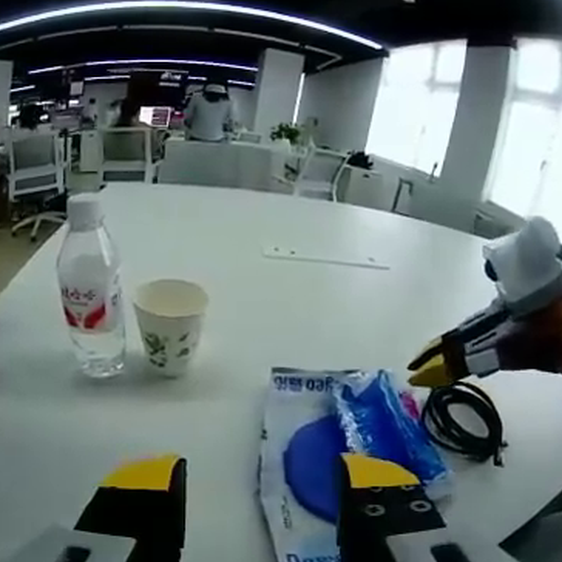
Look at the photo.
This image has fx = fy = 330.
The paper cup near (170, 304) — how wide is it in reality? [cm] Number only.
5.8
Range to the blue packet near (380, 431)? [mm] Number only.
267
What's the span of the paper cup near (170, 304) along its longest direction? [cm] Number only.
9.6
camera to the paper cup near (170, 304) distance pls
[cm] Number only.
32.3
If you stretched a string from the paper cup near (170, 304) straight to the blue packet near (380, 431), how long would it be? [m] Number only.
0.237
